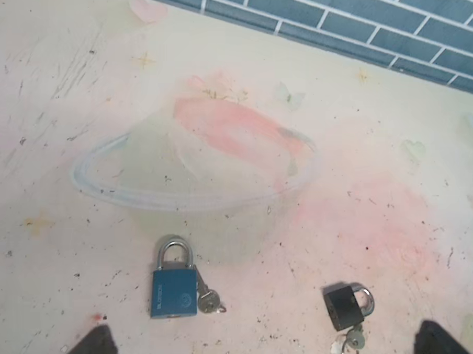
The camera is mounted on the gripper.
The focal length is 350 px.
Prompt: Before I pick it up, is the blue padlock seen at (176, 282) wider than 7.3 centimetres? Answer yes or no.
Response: no

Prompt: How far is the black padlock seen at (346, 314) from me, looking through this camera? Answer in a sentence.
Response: I'd estimate 33.2 centimetres.

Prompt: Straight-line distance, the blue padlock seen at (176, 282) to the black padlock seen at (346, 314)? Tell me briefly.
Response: Close to 16.2 centimetres.

